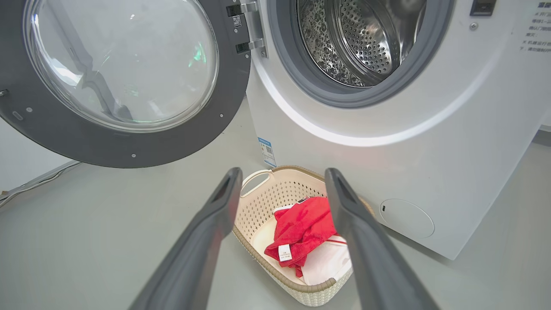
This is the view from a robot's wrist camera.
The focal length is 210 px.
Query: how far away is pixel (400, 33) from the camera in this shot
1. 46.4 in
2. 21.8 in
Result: 2
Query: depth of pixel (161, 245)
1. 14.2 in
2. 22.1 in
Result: 2
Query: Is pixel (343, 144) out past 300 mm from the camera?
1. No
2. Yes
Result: 2
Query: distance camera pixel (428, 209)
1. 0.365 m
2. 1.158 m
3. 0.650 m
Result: 1
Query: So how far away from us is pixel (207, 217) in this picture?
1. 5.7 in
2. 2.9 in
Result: 2
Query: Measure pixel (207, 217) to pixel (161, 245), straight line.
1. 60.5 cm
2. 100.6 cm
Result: 1
